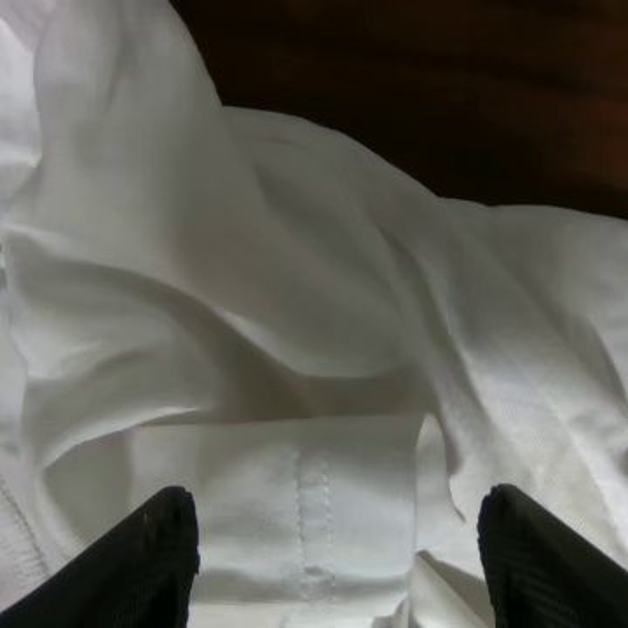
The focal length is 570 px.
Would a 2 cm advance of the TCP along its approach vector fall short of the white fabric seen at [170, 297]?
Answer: yes
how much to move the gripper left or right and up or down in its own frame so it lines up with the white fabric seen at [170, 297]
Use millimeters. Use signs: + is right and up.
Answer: [-32, 27]
